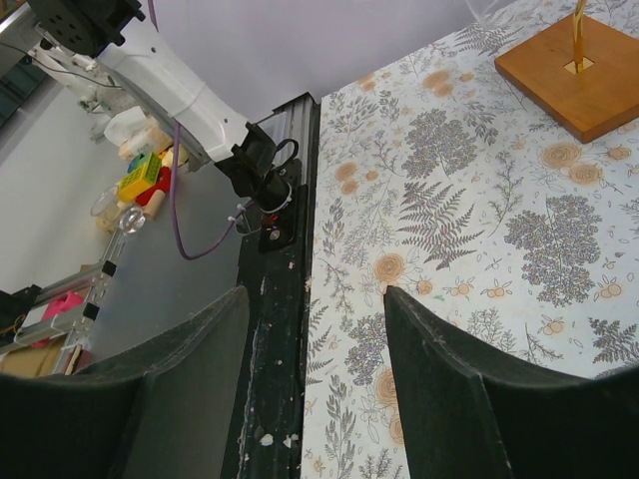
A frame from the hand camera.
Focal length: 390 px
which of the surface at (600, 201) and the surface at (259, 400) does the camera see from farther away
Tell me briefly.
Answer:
The surface at (259, 400) is farther.
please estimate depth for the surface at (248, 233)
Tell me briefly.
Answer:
Roughly 0.689 metres from the viewpoint.
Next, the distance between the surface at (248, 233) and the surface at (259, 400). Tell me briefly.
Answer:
I'd say 0.301 metres.
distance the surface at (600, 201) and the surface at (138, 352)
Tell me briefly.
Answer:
That's roughly 0.460 metres.
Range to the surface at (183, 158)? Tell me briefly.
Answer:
Somewhere near 0.991 metres.
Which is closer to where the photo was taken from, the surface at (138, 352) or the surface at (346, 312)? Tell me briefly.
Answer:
The surface at (138, 352) is closer.
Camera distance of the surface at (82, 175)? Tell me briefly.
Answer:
Approximately 2.453 metres.
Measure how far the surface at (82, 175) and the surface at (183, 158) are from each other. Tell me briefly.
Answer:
That's roughly 1.874 metres.
